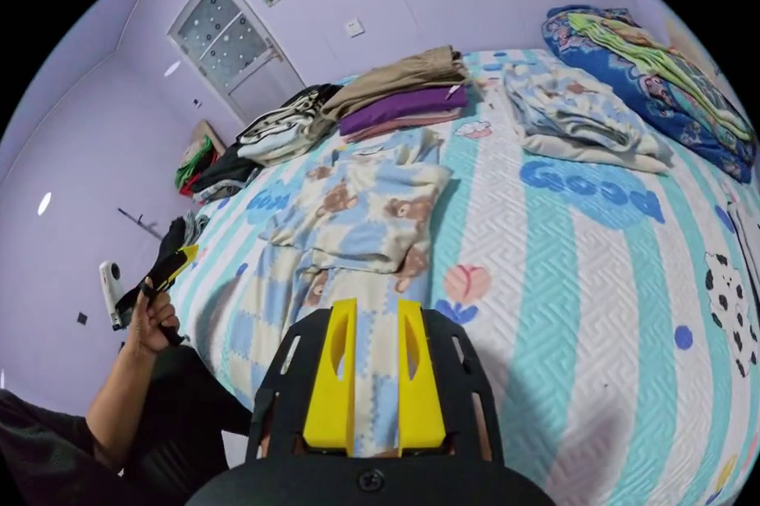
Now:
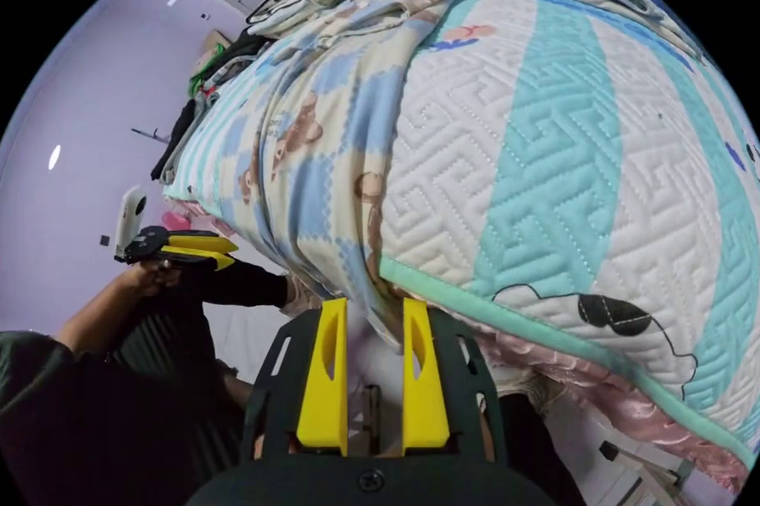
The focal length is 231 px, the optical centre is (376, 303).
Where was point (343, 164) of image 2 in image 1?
[372, 440]
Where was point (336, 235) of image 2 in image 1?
hidden
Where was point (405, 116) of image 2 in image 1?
hidden
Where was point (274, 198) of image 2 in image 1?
hidden
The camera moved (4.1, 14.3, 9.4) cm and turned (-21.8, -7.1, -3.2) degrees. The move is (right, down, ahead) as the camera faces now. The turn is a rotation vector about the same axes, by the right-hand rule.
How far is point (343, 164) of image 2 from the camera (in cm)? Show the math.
Match in image 1: (372, 440)
Lens distortion: too large to triangulate
Depth by eye: about 14.1 cm
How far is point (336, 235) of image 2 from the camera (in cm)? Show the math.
Match in image 1: hidden, so can't triangulate
Depth by eye: about 16.6 cm
